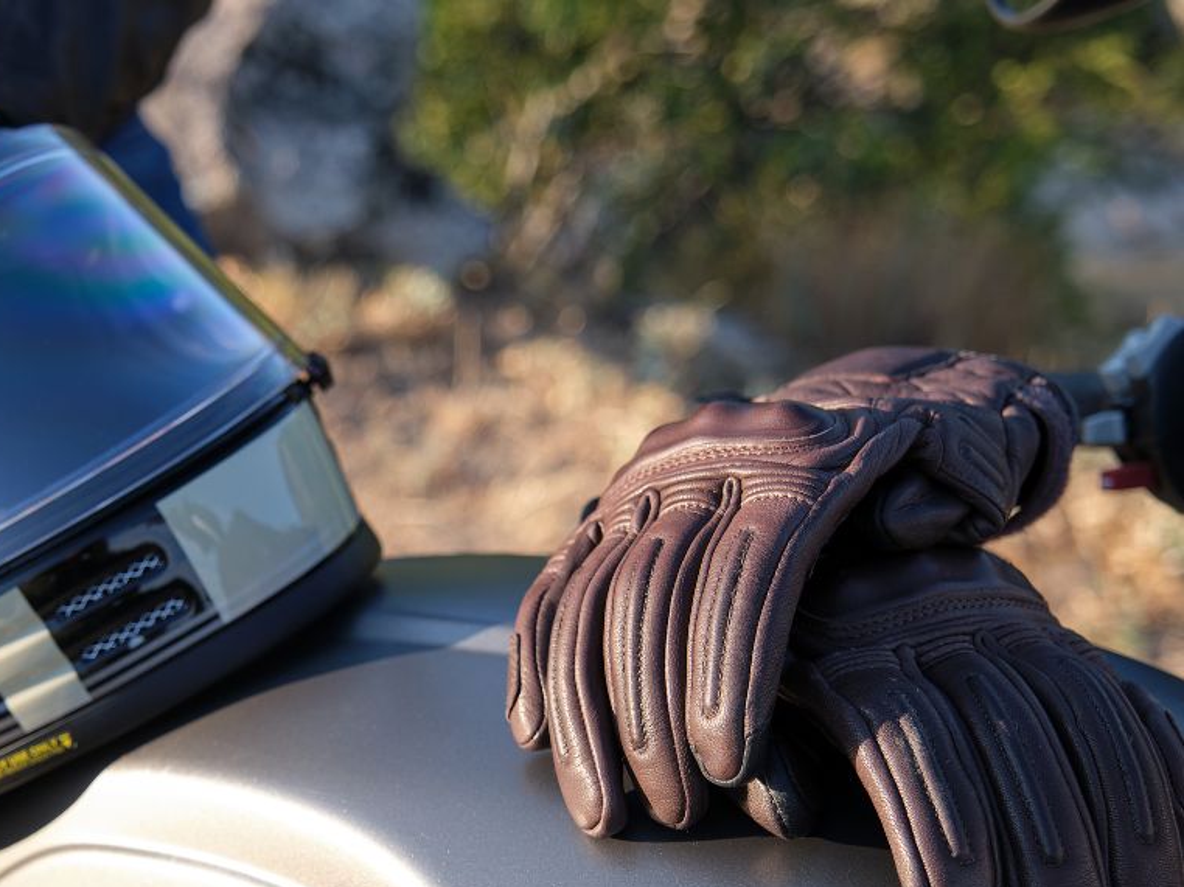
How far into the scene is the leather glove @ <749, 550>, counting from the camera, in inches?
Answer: about 25.1 inches
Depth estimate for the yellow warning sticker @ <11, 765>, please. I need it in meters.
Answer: about 0.761 meters
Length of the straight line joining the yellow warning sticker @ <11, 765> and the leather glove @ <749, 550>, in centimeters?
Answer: about 28.7 centimeters
